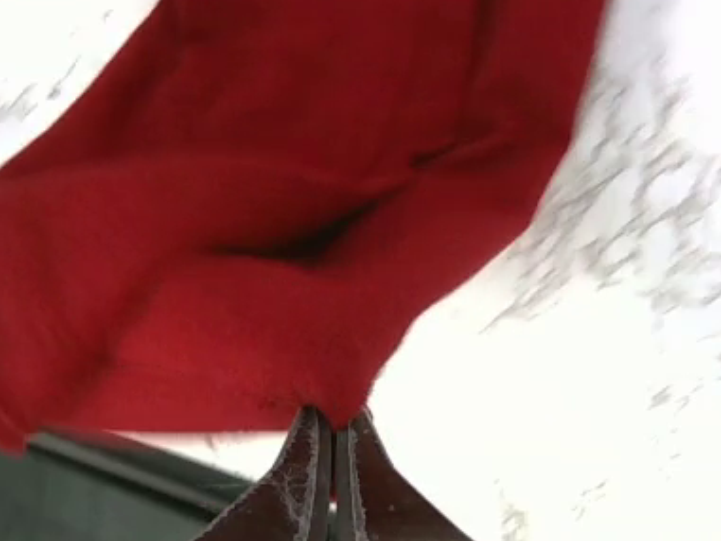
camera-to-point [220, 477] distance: 35.5 cm
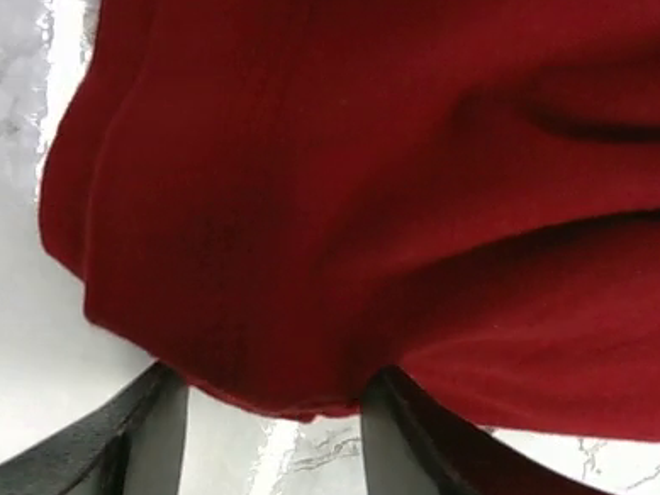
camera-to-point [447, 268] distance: 13.3 cm
